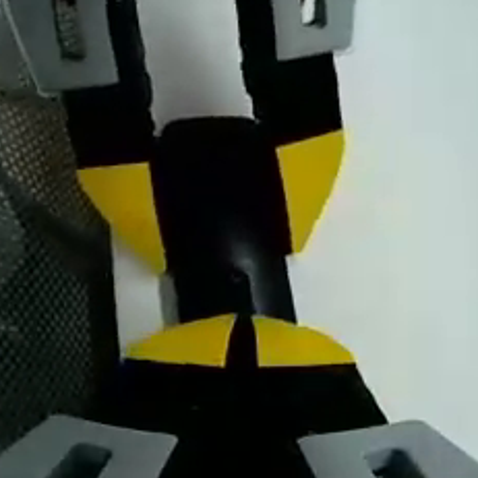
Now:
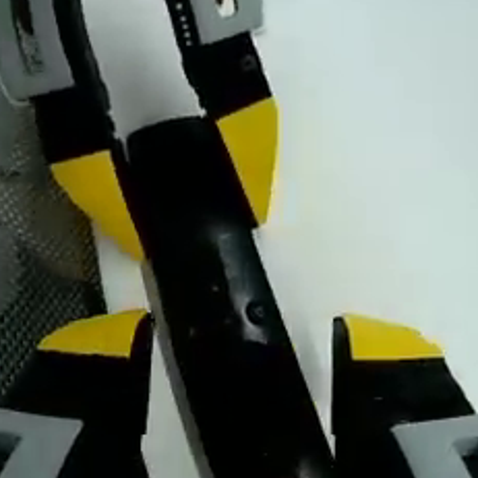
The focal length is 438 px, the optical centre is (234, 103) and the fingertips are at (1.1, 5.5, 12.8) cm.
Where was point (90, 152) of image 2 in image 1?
[126, 162]
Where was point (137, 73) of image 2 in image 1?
[177, 54]
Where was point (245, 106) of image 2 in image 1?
[311, 136]
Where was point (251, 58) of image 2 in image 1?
[331, 86]
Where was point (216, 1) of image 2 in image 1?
[299, 8]
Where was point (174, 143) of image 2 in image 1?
[214, 150]
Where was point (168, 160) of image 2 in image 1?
[208, 171]
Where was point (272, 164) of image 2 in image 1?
[325, 197]
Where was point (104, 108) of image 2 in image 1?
[146, 104]
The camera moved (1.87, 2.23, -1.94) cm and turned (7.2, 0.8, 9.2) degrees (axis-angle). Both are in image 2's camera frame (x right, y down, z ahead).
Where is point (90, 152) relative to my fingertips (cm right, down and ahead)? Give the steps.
In image 1: (126, 162)
Lens distortion: small
Without the rotation = (126, 162) rotated by (-7.2, -0.8, -9.2) degrees = (132, 237)
Shift in y = 237 - 152 = 85 px
Pixels from centre = 237 - 103 = 134 px
Depth = (focal length * move down - pixels from centre * move ahead) / shift = (438 * 2.23 - 134 * (-1.94)) / 85 = (976.74 - (-259.96)) / 85 = 1236.7 / 85 = 14.5 cm
Right of the camera: about -5.0 cm
Down from the camera: about 1.7 cm
From the fingertips = (right, down, depth) - fingertips = (-5.0, 1.7, 14.5) - (1.1, 5.5, 12.8) = (-6.1, -3.8, 1.7) cm
Would the fingertips close on that exact spot? no
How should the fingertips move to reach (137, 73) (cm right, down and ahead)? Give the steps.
In image 1: (177, 54)
Lens distortion: small
Without the rotation = (177, 54) rotated by (-7.2, -0.8, -9.2) degrees = (168, 119)
Shift in y = 119 - 73 = 46 px
Pixels from centre = 119 - 103 = 16 px
Depth = (focal length * move down - pixels from centre * move ahead) / shift = (438 * 2.23 - 16 * (-1.94)) / 46 = (976.74 - (-31.04)) / 46 = 1007.78 / 46 = 21.9 cm
Right of the camera: about -5.0 cm
Down from the camera: about -1.6 cm
From the fingertips = (right, down, depth) - fingertips = (-5.0, -1.6, 21.9) - (1.1, 5.5, 12.8) = (-6.1, -7.1, 9.1) cm
Would the fingertips close on that exact spot? no
